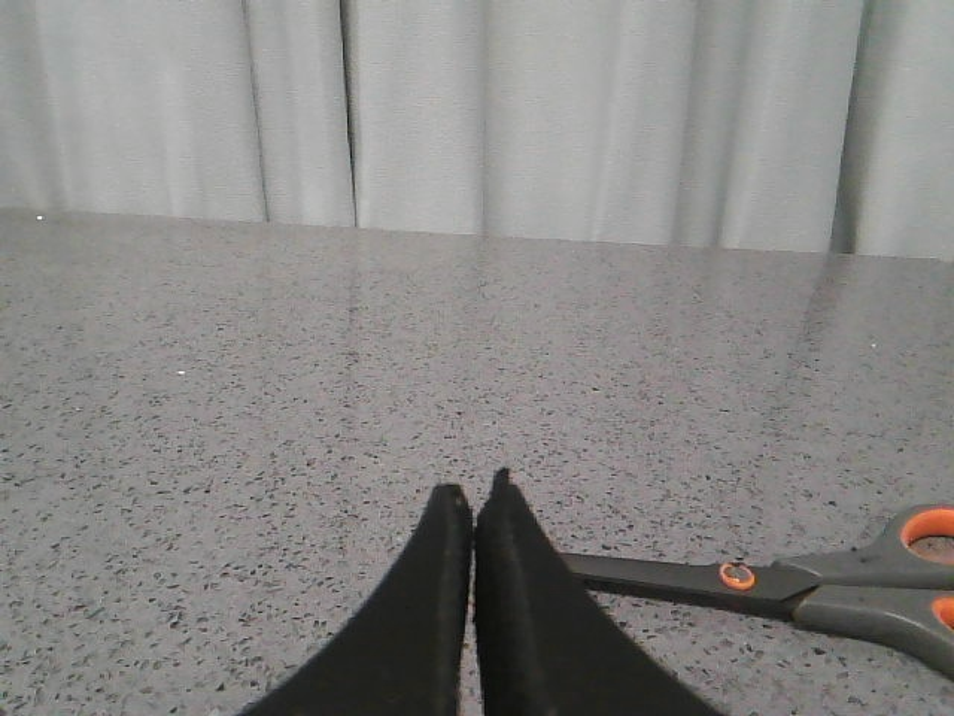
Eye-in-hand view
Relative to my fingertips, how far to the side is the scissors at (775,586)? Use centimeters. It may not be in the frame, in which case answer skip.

right by 9.3

